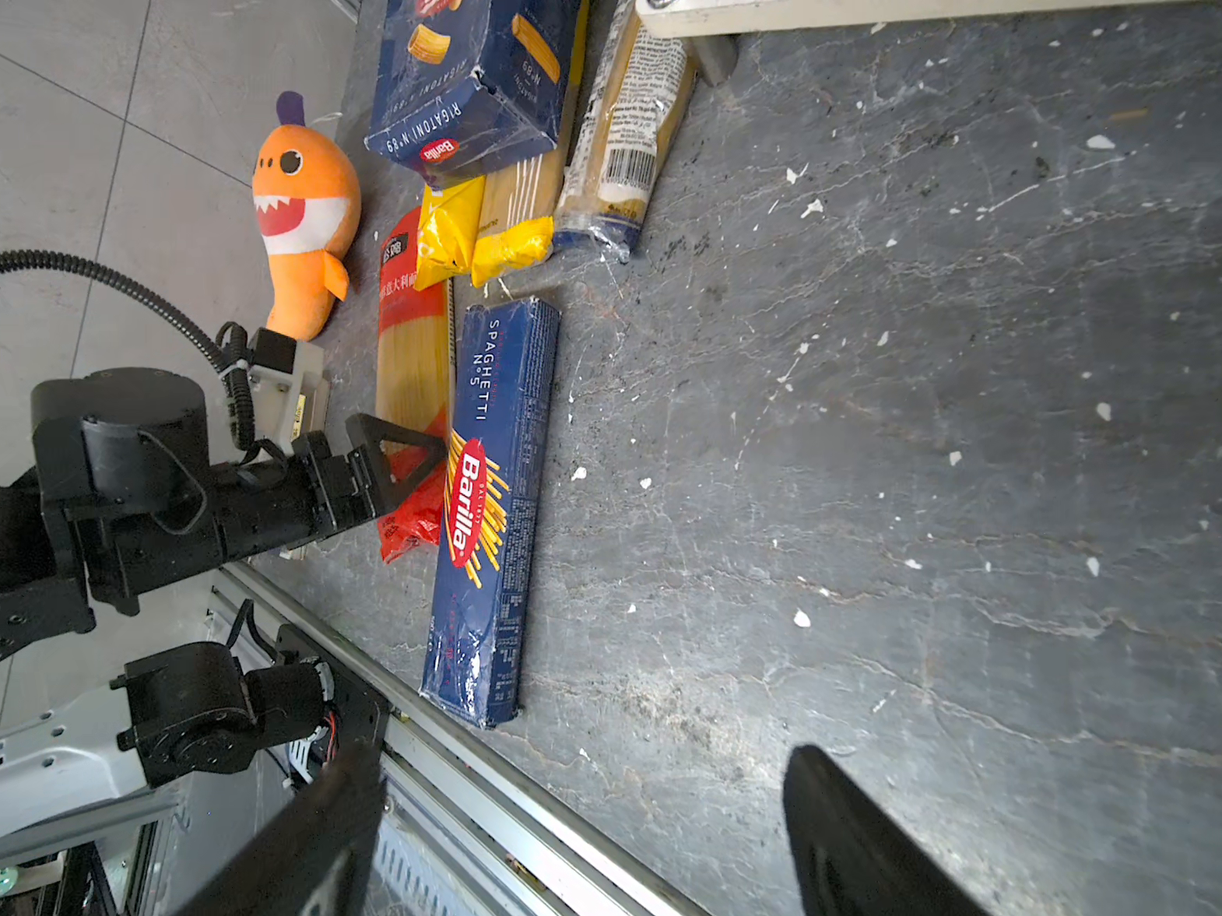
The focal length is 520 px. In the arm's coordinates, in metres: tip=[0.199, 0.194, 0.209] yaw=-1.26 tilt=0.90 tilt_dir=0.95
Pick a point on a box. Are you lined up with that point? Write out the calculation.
Box: at (474, 60)
Where the gripper would land, going straight down: (826, 651)
Error right in the image ≈ -0.140 m
Error up in the image ≈ 0.316 m
Image right, in the arm's axes = (cos(yaw), sin(yaw)) = (cos(-1.26), sin(-1.26)) = (0.306, -0.952)
Image up, in the arm's axes = (-sin(yaw), cos(yaw)) = (0.952, 0.306)
Move = error right × image right + error up × image up = -0.140 × (0.306, -0.952) + 0.316 × (0.952, 0.306) = (0.258, 0.230) m
Target = tip + move = (0.199, 0.194) + (0.258, 0.230) = (0.457, 0.424) m
Distance to move = √(0.258² + 0.230²) = 0.346 m
Lined up (within 0.02 m)? 0.346 ≥ 0.02, so no
